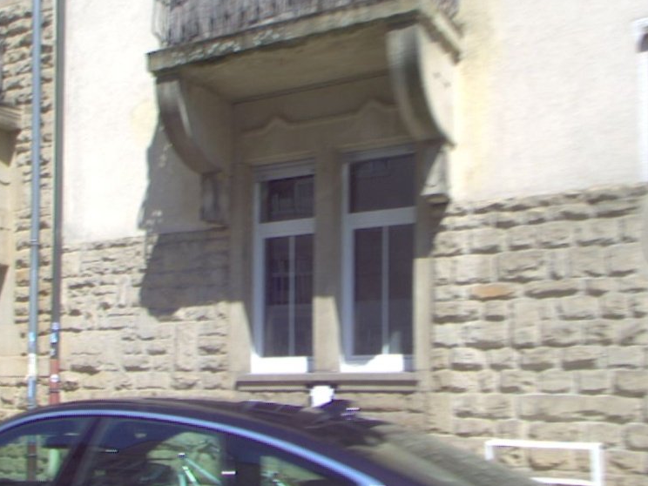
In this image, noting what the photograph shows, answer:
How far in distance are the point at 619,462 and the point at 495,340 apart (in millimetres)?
1342

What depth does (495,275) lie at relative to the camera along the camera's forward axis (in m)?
7.36

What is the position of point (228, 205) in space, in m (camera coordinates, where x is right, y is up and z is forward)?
(-0.97, 0.34, 8.60)

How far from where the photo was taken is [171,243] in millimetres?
8929

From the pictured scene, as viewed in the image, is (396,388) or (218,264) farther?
(218,264)

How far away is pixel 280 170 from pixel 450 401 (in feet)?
9.42

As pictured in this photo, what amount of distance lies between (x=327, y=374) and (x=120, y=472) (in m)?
4.42

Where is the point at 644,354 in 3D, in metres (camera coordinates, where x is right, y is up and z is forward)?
(2.47, -0.84, 6.76)

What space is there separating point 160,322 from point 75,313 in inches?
47.0

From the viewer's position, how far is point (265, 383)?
8.18 m

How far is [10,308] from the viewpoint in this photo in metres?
9.92

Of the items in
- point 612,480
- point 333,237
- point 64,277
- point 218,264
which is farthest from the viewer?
point 64,277

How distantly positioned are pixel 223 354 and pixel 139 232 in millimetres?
1678

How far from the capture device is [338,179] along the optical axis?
8.32 m

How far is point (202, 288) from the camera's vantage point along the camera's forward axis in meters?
8.70

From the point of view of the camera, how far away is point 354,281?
8267 mm

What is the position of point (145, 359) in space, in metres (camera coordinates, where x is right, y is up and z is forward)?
(-1.91, -1.18, 8.92)

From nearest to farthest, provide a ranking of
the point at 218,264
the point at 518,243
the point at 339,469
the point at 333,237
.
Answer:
the point at 339,469 < the point at 518,243 < the point at 333,237 < the point at 218,264

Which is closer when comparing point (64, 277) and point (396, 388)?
point (396, 388)

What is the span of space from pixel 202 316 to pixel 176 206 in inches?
46.1

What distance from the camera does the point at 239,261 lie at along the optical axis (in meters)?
8.54

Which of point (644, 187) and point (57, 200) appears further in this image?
point (57, 200)

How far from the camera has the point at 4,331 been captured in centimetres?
994
